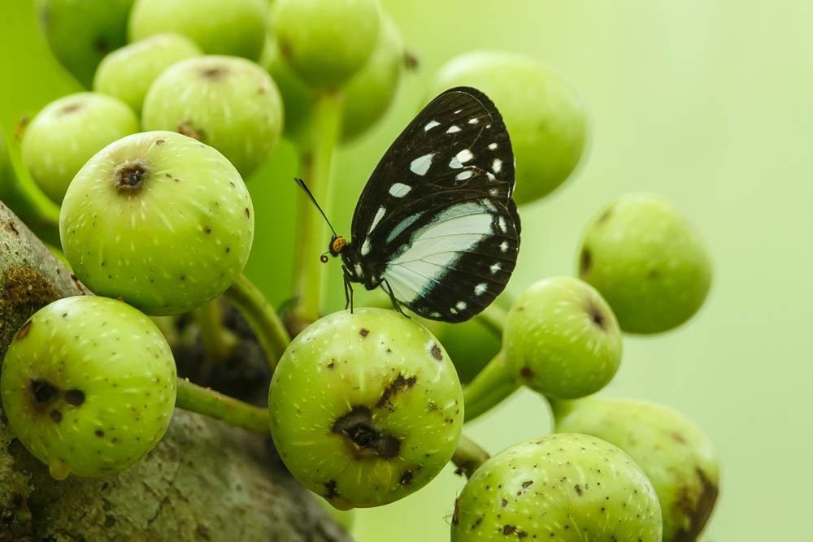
Q: What is the direct line distance between the green stem @ (309, 210) and the butterfly @ (437, 212)?
a) 12 centimetres
b) 7 centimetres
c) 21 centimetres
A: b)
Q: How far away from the viewer does the butterfly @ (437, 212) sit?
a) 22 centimetres
b) 47 centimetres
A: a)
Q: is the green stem @ (309, 210) behind the speckled green fruit @ (366, 407) depth-wise
a) Yes
b) No
A: a)
Q: How far is point (312, 338) away from point (225, 231)? No need to be exact.
A: 2 centimetres
